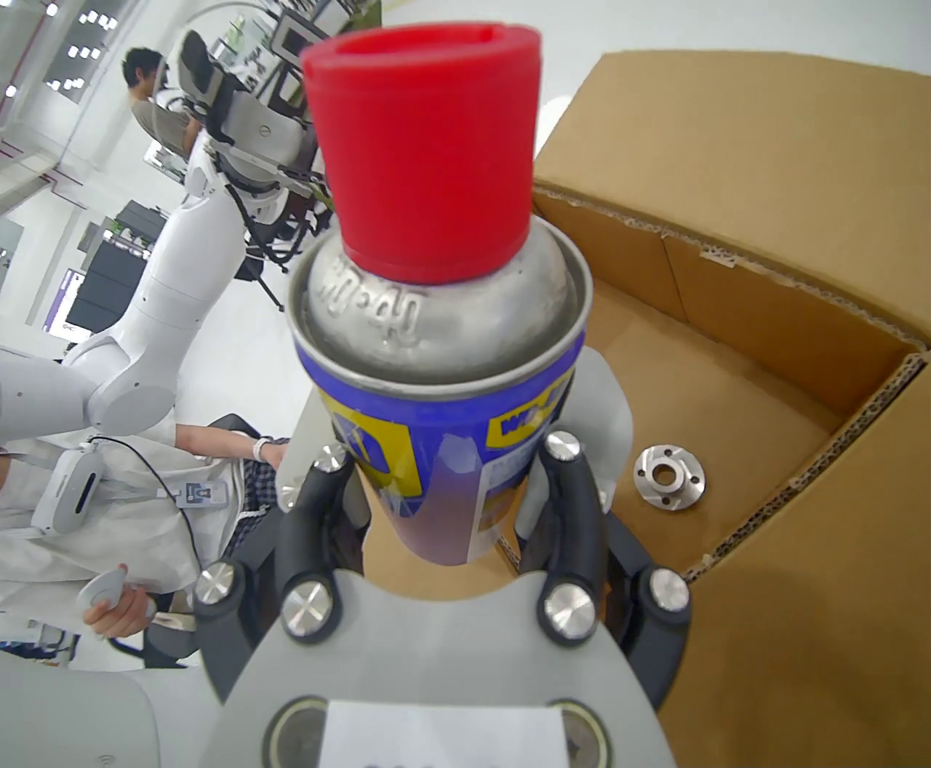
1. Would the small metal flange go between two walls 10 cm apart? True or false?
true
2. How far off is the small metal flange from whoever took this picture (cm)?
Somewhere near 30.6 cm.
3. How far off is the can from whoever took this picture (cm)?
6.1 cm.
